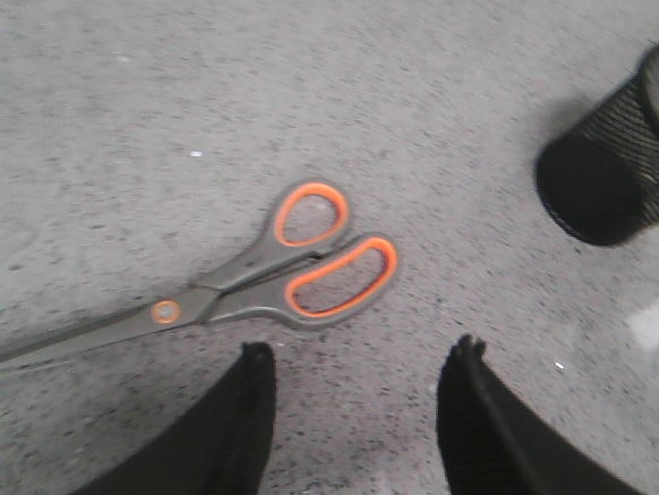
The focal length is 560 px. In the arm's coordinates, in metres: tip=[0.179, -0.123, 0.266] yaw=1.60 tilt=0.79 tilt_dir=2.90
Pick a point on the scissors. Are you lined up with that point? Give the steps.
Scissors: at (255, 284)
Where the gripper would land if lowered straight down: (259, 424)
Error right in the image ≈ -0.009 m
Error up in the image ≈ 0.063 m
Image right, in the arm's axes = (cos(yaw), sin(yaw)) = (cos(1.60), sin(1.60)) = (-0.029, 1.000)
Image up, in the arm's axes = (-sin(yaw), cos(yaw)) = (-1.000, -0.029)
Move = error right · image right + error up · image up = -0.009 · (-0.029, 1.000) + 0.063 · (-1.000, -0.029) = (-0.063, -0.011) m
Target = tip + move = (0.179, -0.123) + (-0.063, -0.011) = (0.116, -0.134) m
Length of the move = √((-0.063)² + (-0.011)²) = 0.064 m
Lined up (within 0.02 m)? 0.064 ≥ 0.02, so no
